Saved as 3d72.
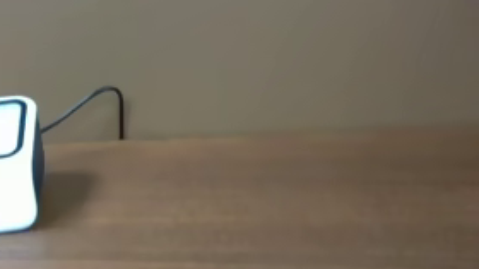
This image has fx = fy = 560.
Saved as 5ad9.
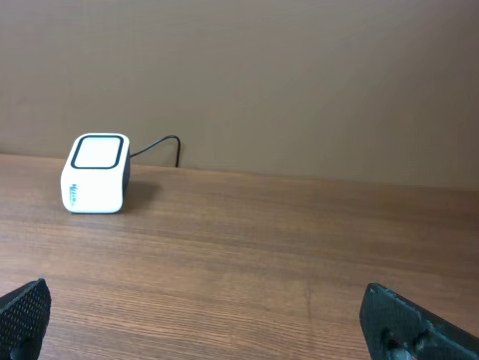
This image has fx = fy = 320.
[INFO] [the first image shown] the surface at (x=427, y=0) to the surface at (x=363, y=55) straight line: 0.076 m
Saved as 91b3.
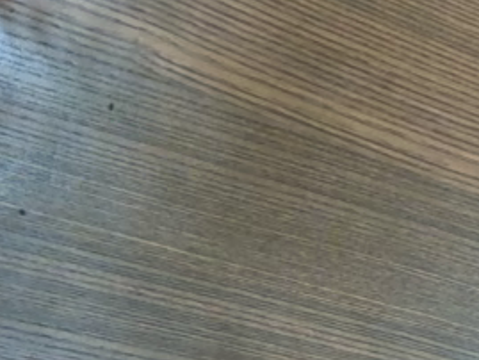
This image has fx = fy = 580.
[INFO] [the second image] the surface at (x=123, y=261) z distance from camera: 0.377 m
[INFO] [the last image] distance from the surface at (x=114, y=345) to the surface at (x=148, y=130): 0.074 m
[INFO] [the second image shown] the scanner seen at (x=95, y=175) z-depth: 0.450 m
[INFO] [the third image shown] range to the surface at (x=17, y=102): 0.208 m
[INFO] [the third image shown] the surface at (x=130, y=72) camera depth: 0.210 m
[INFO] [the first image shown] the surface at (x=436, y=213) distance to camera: 0.481 m
